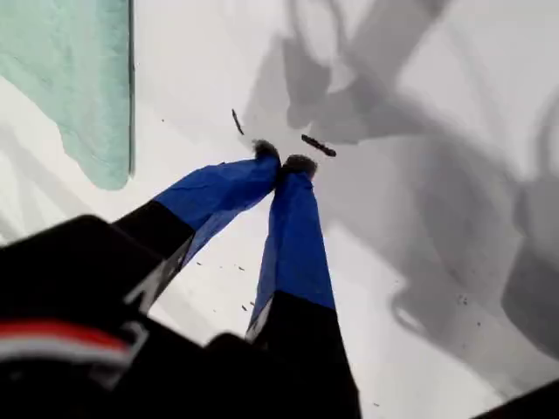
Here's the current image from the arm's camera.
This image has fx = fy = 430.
I'd like the distance from the camera to the point at 482,145. -> 5.2 inches.
How much distance separates the camera from the point at 410,98? -> 5.5 inches.
What's the 3D distance the point at 465,173 to the point at 405,89? -> 1.3 inches.
The point at 506,152 is how far from the point at 471,186? -> 0.6 inches.
What distance separates the point at 458,44 from the camera? -> 4.9 inches.
Depth of the point at 471,186 from the viewer? -> 5.5 inches.
